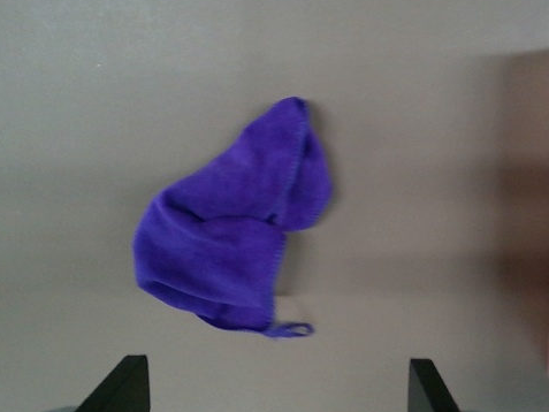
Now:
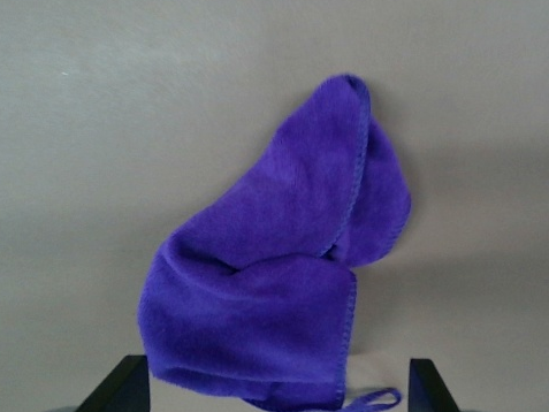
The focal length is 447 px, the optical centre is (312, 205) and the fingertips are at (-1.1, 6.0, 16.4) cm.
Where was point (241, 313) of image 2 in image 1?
[203, 251]
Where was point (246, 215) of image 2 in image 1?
[214, 185]
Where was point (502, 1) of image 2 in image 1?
[411, 62]
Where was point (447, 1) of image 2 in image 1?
[374, 56]
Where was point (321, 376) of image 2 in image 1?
[253, 303]
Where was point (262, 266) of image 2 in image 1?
[221, 220]
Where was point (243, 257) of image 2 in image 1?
[209, 212]
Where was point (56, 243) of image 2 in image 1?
[76, 186]
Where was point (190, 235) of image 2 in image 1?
[175, 192]
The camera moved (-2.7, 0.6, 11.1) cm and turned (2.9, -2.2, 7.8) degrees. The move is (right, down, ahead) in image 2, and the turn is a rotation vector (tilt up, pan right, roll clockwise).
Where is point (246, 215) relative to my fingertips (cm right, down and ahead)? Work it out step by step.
Same point in image 1: (214, 185)
Lens distortion: small
With the camera's turn undone = (214, 185) rotated by (-2.9, 2.2, -7.8) degrees = (232, 220)
Disparity in x = 232 - 246 = -14 px
Pixels from centre = 232 - 312 = -80 px
Depth = (focal length * move right - pixels from centre * move ahead) / disparity = (447 * (-2.7) - (-80) * 11.1) / (-14) = (-1206.9 - (-888)) / (-14) = -318.9 / (-14) = 22.8 cm
Right of the camera = (x - centre x) * depth / focal length = (246 - 312) * 22.8 / 447 = -3.4 cm
Down from the camera = (y - centre y) * depth / focal length = (215 - 205) * 22.8 / 447 = 0.5 cm
From the fingertips = (right, down, depth) - fingertips = (-3.4, 0.5, 22.8) - (-1.1, 6.0, 16.4) = (-2.3, -5.5, 6.4) cm
Would closing now pinch that exact spot? no
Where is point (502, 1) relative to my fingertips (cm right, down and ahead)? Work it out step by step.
Same point in image 1: (411, 62)
Lens distortion: small
With the camera's turn undone = (411, 62) rotated by (-2.9, 2.2, -7.8) degrees = (409, 72)
Disparity in x = 409 - 502 = -93 px
Pixels from centre = 409 - 312 = 97 px
Depth = (focal length * move right - pixels from centre * move ahead) / disparity = (447 * (-2.7) - 97 * 11.1) / (-93) = (-1206.9 - 1076.7) / (-93) = -2283.6 / (-93) = 24.6 cm
Right of the camera ≈ 10.6 cm
Down from the camera ≈ -11.4 cm
From the fingertips = (right, down, depth) - fingertips = (10.6, -11.4, 24.6) - (-1.1, 6.0, 16.4) = (11.7, -17.4, 8.2) cm
Would closing now pinch that exact spot? no
